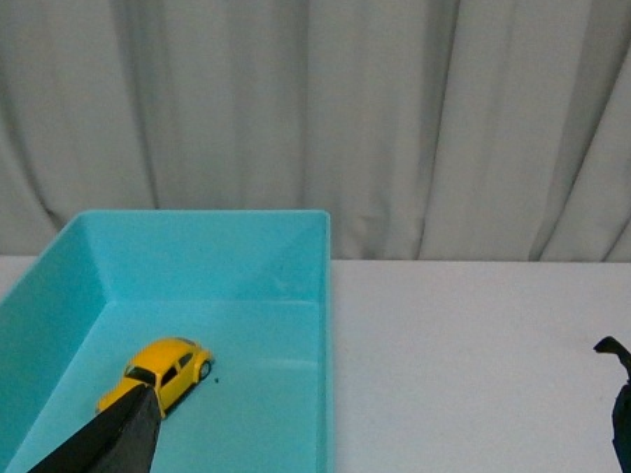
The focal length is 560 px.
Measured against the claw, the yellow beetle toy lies left.
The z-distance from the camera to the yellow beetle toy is 413 mm.
